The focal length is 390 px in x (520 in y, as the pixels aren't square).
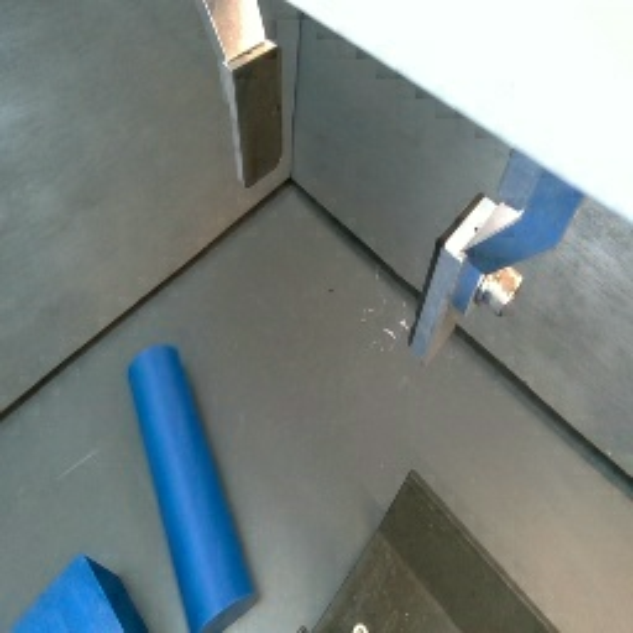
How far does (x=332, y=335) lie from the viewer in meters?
0.343

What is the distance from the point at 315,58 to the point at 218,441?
1.024ft

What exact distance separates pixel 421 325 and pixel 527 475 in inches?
8.61

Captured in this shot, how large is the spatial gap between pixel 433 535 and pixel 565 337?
0.160m

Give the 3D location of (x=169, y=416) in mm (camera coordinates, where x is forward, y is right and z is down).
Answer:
(267, -97, 51)

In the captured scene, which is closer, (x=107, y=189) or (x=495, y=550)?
(x=495, y=550)

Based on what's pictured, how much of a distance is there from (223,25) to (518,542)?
0.952ft

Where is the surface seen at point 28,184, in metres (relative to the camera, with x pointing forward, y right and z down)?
(0.302, -0.222, -0.080)

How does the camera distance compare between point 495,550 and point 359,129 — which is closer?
point 495,550

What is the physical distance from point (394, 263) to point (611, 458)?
7.98 inches

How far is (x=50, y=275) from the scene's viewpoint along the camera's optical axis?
1.026 feet

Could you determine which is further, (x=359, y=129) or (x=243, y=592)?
(x=359, y=129)

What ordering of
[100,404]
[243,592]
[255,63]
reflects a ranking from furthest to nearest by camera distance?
[100,404] > [243,592] > [255,63]

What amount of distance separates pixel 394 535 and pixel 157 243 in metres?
0.273

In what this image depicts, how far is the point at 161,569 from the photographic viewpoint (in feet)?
0.840

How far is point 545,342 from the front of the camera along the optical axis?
11.92 inches

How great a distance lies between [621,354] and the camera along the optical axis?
0.279m

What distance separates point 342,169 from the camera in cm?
39.6

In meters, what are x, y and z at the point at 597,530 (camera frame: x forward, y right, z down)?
(0.267, 0.201, 0.111)

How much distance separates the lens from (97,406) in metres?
0.311

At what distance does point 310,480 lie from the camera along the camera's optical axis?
0.931 ft

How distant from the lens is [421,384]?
32.0cm

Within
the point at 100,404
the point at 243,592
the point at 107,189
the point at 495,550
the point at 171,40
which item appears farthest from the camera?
the point at 171,40
